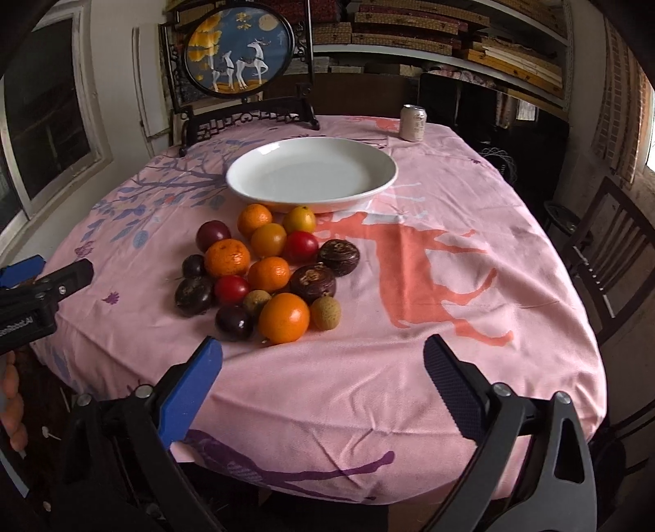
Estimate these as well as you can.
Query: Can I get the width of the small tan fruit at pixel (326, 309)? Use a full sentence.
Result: The real-world width of the small tan fruit at pixel (326, 309) is close to 2.3 cm.
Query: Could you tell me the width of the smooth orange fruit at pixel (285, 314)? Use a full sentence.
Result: To fit around the smooth orange fruit at pixel (285, 314), the fingers should spread 3.5 cm.
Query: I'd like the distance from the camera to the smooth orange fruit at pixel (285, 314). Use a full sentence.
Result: The camera sees the smooth orange fruit at pixel (285, 314) at a depth of 17.7 cm.
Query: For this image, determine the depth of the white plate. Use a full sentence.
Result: From the lens, the white plate is about 38.1 cm away.
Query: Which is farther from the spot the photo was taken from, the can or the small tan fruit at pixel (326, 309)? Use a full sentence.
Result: Comparing the small tan fruit at pixel (326, 309) and the can, the more distant object is the can.
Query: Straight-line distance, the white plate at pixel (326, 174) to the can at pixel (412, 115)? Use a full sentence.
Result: The real-world distance between the white plate at pixel (326, 174) and the can at pixel (412, 115) is approximately 32.0 cm.
